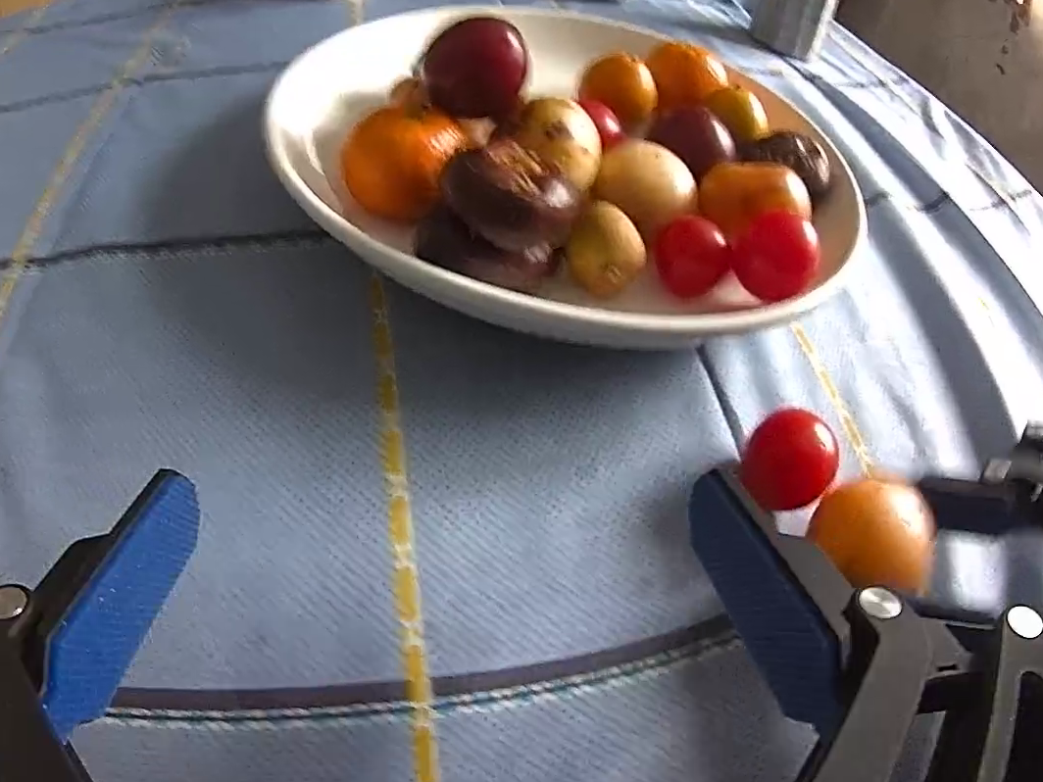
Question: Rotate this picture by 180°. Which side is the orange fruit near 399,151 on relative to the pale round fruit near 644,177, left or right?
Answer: Right.

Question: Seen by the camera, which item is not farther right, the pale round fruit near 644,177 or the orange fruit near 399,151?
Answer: The orange fruit.

